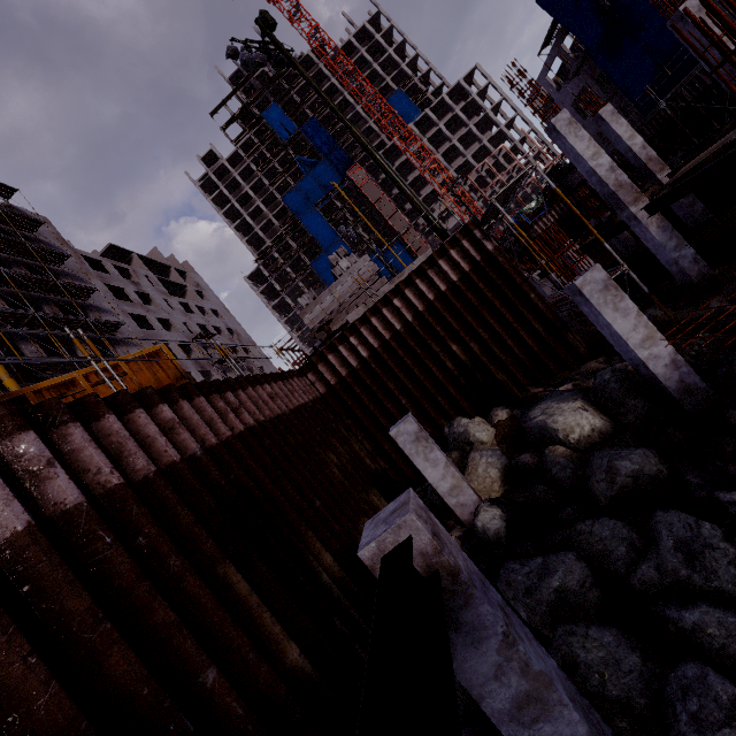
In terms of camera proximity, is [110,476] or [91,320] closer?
[110,476]

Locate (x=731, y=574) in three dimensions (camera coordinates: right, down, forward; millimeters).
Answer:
(4594, 2605, 4645)

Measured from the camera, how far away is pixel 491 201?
10961 mm

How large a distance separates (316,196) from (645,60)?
58312 millimetres

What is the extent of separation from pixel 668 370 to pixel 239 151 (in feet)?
300

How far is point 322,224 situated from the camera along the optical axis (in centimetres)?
7138

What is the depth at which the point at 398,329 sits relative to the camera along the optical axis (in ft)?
41.6

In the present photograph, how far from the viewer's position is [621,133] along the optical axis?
54.4 feet

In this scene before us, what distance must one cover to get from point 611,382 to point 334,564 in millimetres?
7537

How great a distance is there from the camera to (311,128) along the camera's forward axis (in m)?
75.0

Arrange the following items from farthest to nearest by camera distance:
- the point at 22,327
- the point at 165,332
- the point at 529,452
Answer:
the point at 165,332 > the point at 22,327 > the point at 529,452

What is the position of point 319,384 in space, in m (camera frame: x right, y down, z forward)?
(-1.74, 0.59, 13.09)

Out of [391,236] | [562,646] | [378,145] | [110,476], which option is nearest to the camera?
[110,476]

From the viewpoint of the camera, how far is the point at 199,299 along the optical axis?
188ft

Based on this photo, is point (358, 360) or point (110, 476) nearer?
point (110, 476)

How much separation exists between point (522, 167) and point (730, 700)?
7643cm

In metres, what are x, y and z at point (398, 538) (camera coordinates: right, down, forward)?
(0.26, 1.46, 3.15)

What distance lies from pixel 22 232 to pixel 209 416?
40524 millimetres

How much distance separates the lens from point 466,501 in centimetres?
802

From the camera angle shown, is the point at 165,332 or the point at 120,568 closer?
the point at 120,568

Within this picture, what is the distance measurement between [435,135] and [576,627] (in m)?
83.6

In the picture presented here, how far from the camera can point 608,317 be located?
757 cm

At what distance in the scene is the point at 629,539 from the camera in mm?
5418
